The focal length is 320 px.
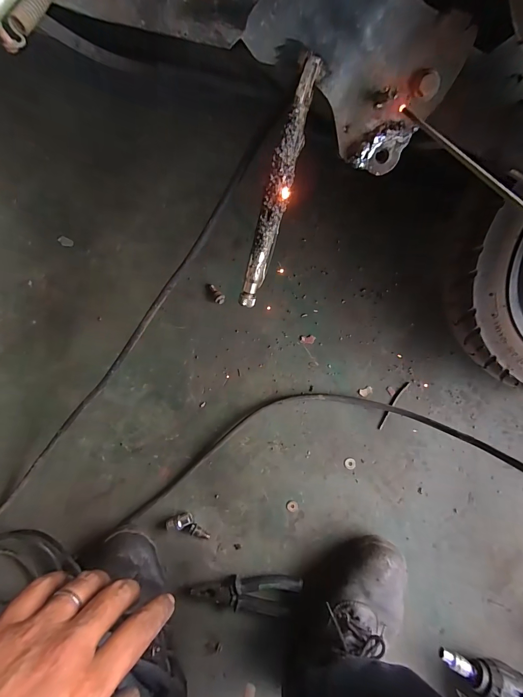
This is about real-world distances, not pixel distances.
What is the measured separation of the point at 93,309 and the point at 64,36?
0.352 metres

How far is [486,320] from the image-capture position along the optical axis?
16.99 inches

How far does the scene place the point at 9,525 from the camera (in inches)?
21.00

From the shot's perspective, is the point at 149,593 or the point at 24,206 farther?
the point at 24,206

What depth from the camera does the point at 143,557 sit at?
1.615ft

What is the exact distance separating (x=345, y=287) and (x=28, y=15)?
473mm

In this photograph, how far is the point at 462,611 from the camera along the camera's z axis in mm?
519

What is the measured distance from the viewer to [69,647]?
0.582ft

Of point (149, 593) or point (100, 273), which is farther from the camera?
point (100, 273)

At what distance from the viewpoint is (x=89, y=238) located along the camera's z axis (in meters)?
0.577

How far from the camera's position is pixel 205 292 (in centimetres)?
56.8

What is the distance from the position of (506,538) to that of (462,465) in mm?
134

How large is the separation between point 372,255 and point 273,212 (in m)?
0.311

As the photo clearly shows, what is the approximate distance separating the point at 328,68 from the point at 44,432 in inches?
25.26

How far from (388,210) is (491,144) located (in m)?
0.262

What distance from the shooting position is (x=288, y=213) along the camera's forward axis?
0.560 meters

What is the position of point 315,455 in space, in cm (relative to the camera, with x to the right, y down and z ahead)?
(9.1, 18.0, 54.7)

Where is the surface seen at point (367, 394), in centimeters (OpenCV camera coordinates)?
(17.9, 7.8, 54.7)

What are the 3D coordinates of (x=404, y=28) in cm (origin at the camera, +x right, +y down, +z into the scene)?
(11.4, -25.5, 25.9)

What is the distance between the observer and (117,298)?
569 millimetres
